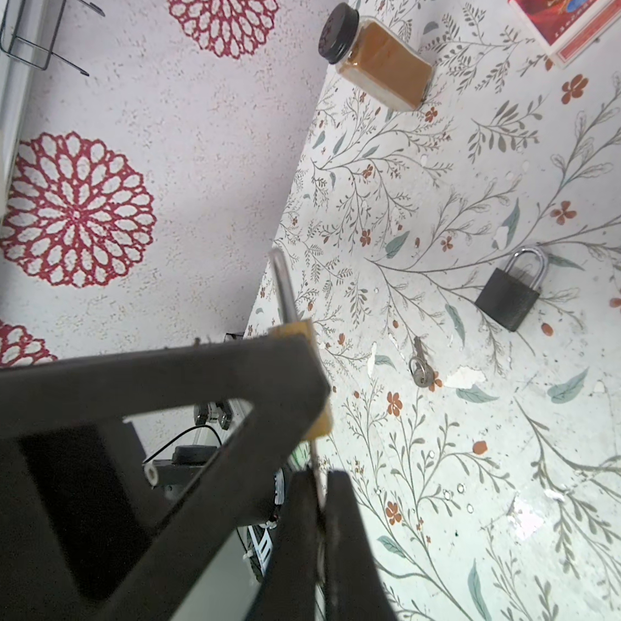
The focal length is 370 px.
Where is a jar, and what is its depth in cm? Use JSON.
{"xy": [367, 52], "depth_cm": 32.1}
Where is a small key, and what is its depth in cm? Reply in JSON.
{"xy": [422, 372], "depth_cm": 29.2}
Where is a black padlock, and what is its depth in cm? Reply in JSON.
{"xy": [507, 299], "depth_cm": 23.8}
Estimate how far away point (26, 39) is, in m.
0.434
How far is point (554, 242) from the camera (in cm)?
23.1
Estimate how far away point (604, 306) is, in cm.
20.2
